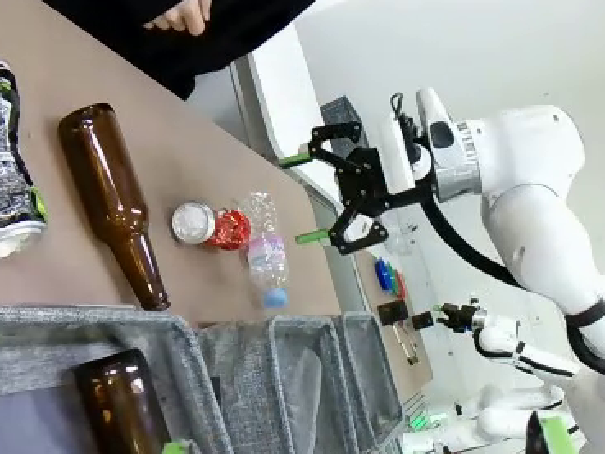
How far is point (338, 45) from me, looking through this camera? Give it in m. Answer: 2.63 m
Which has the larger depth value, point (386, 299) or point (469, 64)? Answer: point (469, 64)
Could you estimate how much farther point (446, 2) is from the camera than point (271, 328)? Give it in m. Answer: 1.87 m
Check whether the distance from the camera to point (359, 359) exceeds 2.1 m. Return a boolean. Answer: false
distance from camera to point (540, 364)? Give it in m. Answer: 2.09 m
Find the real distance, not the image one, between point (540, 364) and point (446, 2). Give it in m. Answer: 1.56 m
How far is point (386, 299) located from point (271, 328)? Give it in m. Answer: 1.86 m
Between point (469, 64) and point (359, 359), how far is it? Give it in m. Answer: 2.29 m
